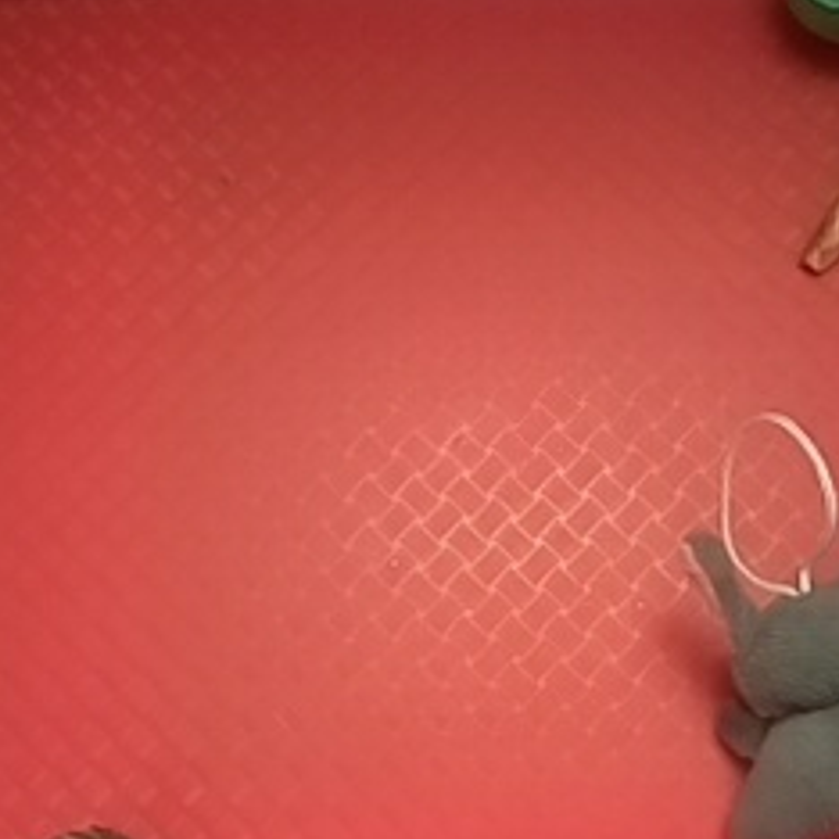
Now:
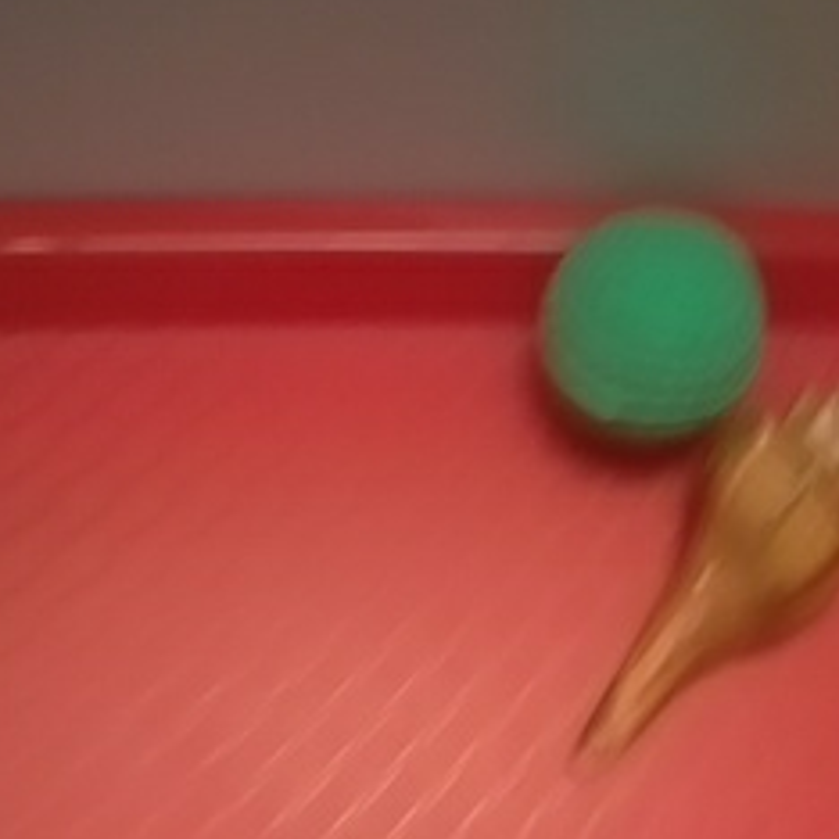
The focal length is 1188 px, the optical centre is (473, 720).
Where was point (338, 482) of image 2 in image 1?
[630, 76]
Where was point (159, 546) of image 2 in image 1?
[503, 120]
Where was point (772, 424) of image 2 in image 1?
out of view
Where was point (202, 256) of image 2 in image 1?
out of view
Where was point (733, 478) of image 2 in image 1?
out of view
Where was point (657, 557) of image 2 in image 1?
out of view
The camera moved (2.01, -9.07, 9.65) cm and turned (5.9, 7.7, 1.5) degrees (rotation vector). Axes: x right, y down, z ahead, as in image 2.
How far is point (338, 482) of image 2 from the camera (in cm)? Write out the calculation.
In image 1: (630, 76)
Lens distortion: too large to triangulate
Estimated depth ≈ 22.3 cm
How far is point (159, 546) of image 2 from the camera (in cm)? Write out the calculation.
In image 1: (503, 120)
Lens distortion: too large to triangulate
Estimated depth ≈ 21.7 cm
